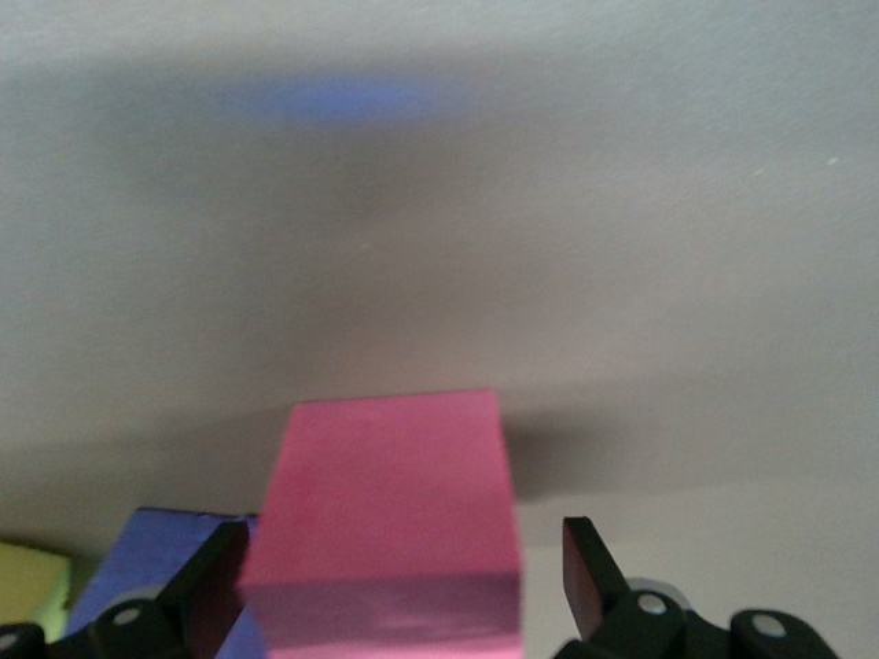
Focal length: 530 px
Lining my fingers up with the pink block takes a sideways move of 0.2 centimetres to the left.
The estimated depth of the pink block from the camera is 11.4 centimetres.
